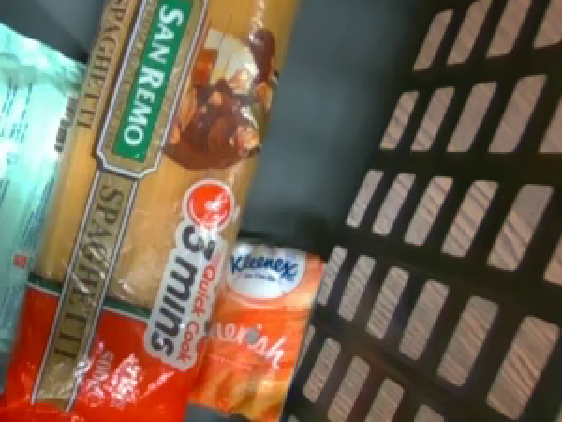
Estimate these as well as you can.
measured depth of point (551, 286): 17 centimetres
depth of point (83, 224): 23 centimetres
viewer distance to point (177, 224): 23 centimetres
point (205, 57) vs point (405, 96) closest: point (205, 57)
Euclidean distance point (83, 224) to point (405, 96): 15 centimetres
point (238, 272) observed depth: 25 centimetres
